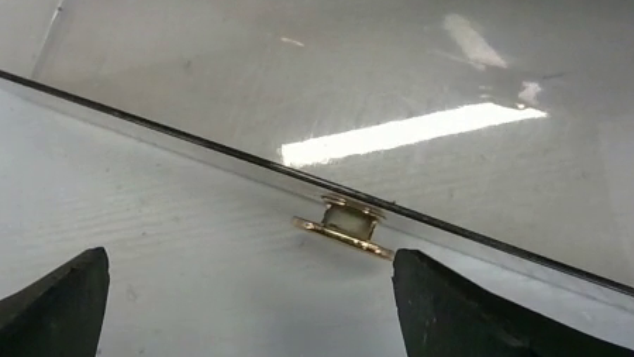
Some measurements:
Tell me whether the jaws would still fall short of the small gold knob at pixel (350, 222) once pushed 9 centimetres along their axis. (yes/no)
no
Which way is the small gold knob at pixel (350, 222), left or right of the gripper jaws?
right
